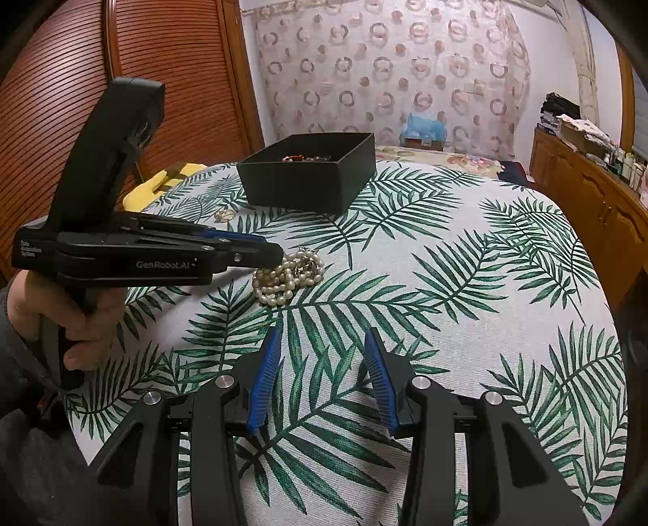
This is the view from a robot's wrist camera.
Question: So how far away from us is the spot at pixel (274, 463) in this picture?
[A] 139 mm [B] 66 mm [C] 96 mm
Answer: C

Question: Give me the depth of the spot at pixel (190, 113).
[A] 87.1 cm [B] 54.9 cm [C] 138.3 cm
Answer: A

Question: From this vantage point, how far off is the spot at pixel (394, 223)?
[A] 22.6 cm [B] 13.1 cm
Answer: A

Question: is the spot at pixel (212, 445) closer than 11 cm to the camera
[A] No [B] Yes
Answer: B

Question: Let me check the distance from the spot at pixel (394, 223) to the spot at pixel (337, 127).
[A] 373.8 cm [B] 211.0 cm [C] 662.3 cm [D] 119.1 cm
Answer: B

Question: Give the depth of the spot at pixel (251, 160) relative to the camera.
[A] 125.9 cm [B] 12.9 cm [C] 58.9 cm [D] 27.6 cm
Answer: D

